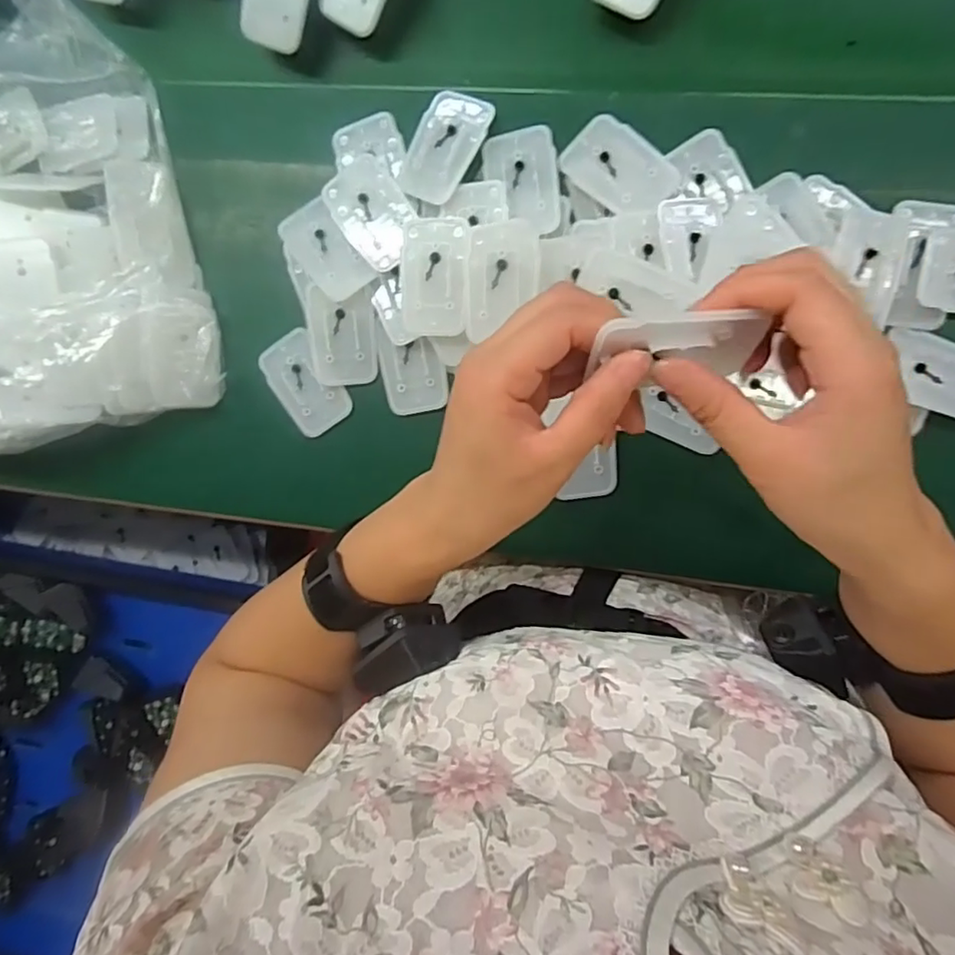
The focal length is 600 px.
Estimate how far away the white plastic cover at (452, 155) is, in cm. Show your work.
Endpoints: (469, 95), (418, 198)
Actual span ≈ 7.4 cm
Apparent span = sqrt((469 - 418)^2 + (198 - 95)^2) = 115 px
Depth = focal length * actual span / apparent span = 600 * 7.4 / 115 = 38.6 cm
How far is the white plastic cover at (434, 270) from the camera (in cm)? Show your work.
Endpoints: (436, 218), (430, 337)
Actual span ≈ 7.4 cm
Apparent span = sqrt((436 - 430)^2 + (337 - 218)^2) = 119 px
Depth = focal length * actual span / apparent span = 600 * 7.4 / 119 = 37.3 cm
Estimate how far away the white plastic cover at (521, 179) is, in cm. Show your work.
Endpoints: (540, 125), (540, 235)
Actual span ≈ 7.1 cm
Apparent span = 235 - 125 = 110 px
Depth = focal length * actual span / apparent span = 600 * 7.1 / 110 = 38.7 cm
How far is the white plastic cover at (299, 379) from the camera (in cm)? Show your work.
Endpoints: (277, 341), (334, 426)
Actual span ≈ 7.3 cm
Apparent span = sqrt((334 - 277)^2 + (426 - 341)^2) = 102 px
Depth = focal length * actual span / apparent span = 600 * 7.3 / 102 = 42.9 cm
